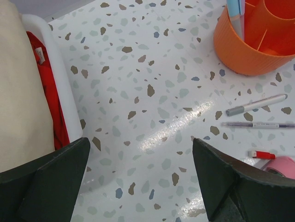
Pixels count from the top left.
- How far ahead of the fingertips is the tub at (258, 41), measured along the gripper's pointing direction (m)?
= 0.226
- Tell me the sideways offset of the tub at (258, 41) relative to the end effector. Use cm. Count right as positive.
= +20.4
